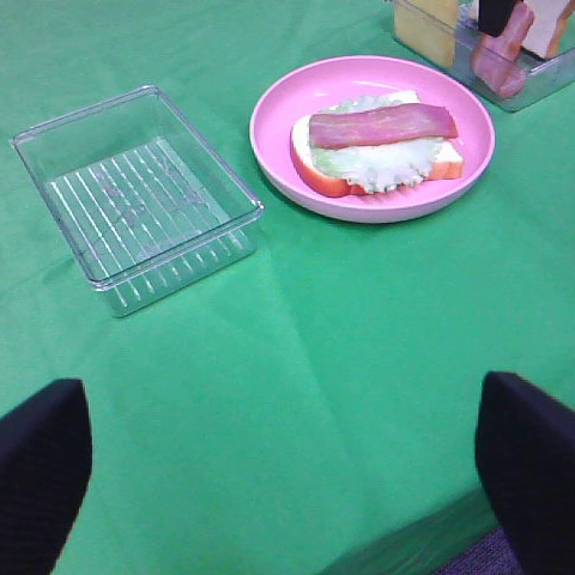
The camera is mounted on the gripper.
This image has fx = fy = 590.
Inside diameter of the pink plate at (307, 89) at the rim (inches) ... 7.9
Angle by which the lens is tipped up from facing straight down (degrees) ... 37
